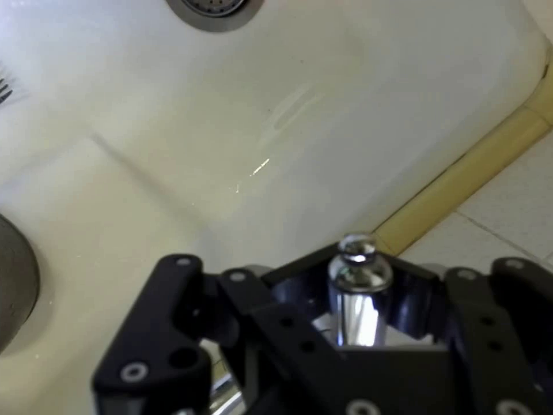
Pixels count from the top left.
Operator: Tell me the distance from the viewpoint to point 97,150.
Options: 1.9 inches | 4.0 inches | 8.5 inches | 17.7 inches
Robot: 17.7 inches
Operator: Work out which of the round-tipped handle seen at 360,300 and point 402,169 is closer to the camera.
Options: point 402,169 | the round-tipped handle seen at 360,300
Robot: the round-tipped handle seen at 360,300
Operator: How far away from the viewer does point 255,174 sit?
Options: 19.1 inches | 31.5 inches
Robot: 19.1 inches
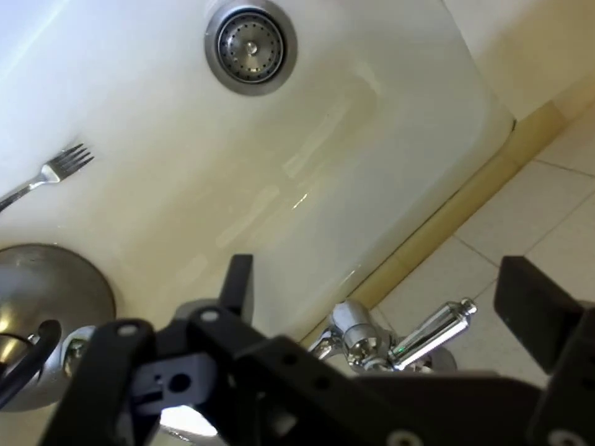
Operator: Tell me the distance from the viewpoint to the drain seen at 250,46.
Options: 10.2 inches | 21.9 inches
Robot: 21.9 inches
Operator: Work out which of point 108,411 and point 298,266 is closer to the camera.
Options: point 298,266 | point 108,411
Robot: point 108,411
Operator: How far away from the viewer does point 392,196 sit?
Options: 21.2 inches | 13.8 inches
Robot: 21.2 inches
